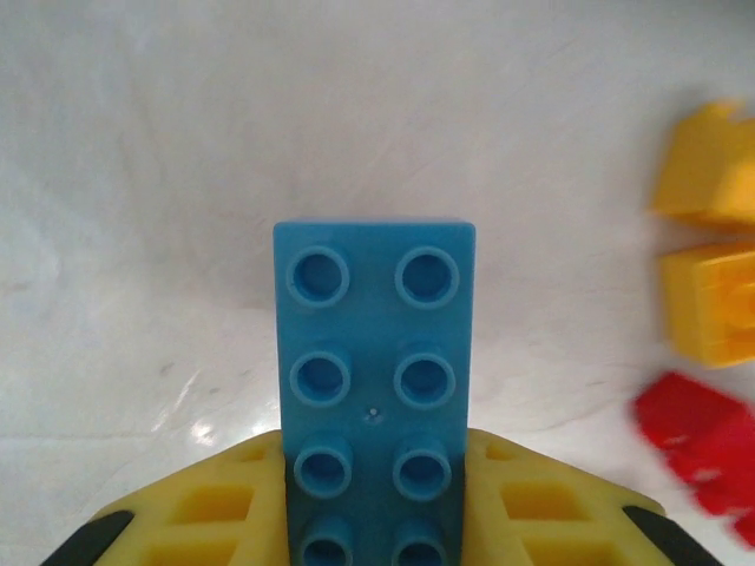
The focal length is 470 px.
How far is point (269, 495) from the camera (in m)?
0.07
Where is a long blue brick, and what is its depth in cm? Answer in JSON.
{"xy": [373, 295], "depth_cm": 7.2}
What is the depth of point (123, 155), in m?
0.14
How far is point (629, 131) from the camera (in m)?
0.14
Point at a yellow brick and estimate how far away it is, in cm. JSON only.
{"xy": [706, 177], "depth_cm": 12.4}
